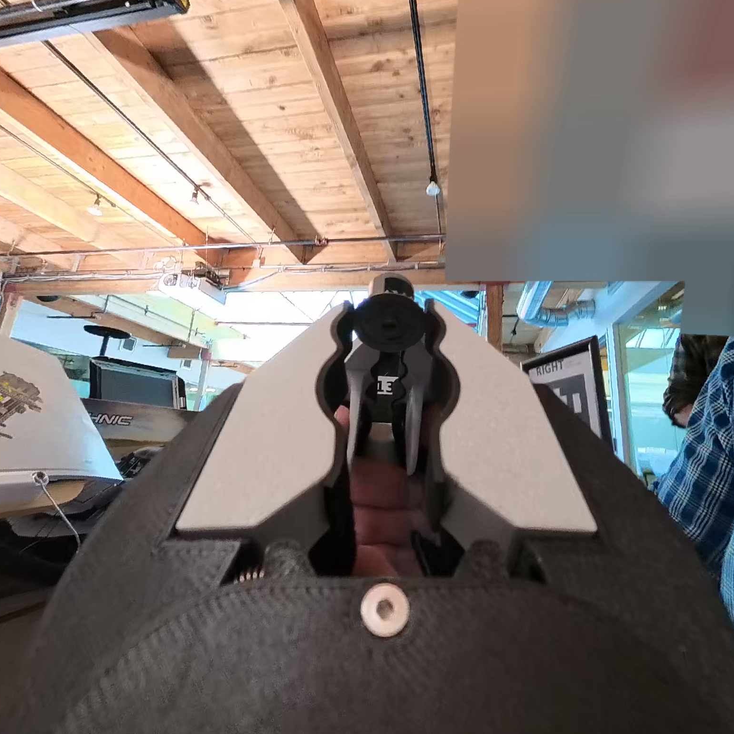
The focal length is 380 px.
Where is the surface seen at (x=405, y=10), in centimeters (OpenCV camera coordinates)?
(23.1, -209.7, 211.0)

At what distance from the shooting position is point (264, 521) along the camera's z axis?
6.6 cm

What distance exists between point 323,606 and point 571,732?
30mm

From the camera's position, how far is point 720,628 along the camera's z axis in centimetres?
5.0

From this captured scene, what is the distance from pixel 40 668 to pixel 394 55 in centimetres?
312.6

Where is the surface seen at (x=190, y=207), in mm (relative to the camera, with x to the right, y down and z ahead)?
(-2004, -1840, 4385)

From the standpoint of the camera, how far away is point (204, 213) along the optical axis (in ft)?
14.711

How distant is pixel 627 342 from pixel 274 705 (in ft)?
16.797

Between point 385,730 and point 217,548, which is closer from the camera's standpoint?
point 385,730

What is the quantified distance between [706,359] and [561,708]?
2.354 meters

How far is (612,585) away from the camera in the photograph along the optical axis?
0.055 m

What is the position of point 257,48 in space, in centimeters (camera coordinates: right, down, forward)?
(-71.3, -210.0, 243.7)

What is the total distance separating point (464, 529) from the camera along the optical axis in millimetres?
71

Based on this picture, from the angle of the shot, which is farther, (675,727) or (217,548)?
(217,548)

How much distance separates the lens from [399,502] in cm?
20.9

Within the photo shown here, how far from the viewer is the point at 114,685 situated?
4.7 cm

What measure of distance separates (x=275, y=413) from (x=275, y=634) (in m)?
0.045

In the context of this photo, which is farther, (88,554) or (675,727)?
(88,554)

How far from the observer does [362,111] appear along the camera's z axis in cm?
284.4

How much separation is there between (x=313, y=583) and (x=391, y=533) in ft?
0.529

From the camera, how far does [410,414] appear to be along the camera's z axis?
0.659ft
